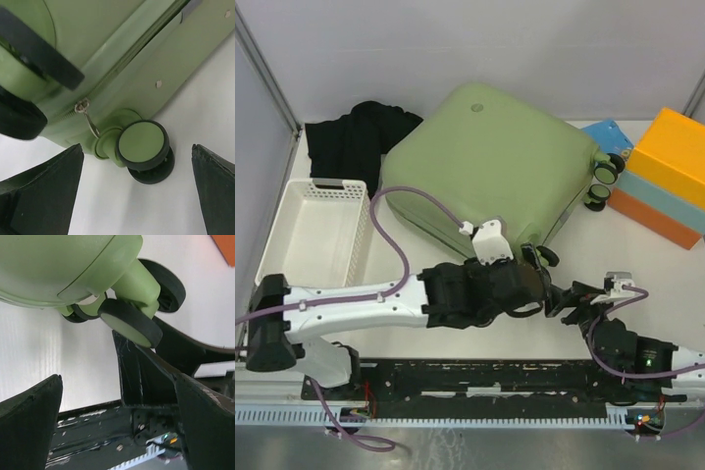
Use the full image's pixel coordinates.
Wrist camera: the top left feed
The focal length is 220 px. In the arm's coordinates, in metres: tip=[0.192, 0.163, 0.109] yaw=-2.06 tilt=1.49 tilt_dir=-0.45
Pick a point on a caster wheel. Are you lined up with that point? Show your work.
Caster wheel: at (143, 146)
Going straight down, the gripper lands at: (181, 191)
Error right in the image: about -0.018 m
Error up in the image: about 0.031 m
Image right, in the arm's axes = (cos(yaw), sin(yaw)) = (cos(-2.06), sin(-2.06)) = (-0.470, -0.883)
Image up, in the arm's axes = (-sin(yaw), cos(yaw)) = (0.883, -0.470)
Move = error right * image right + error up * image up = -0.018 * (-0.470, -0.883) + 0.031 * (0.883, -0.470) = (0.036, 0.001) m
New position = tip + move = (0.192, 0.163) + (0.036, 0.001) = (0.228, 0.164) m
Length of the move = sqrt(0.036^2 + 0.001^2) = 0.036 m
Lined up (within 0.02 m)? 0.036 >= 0.02, so no
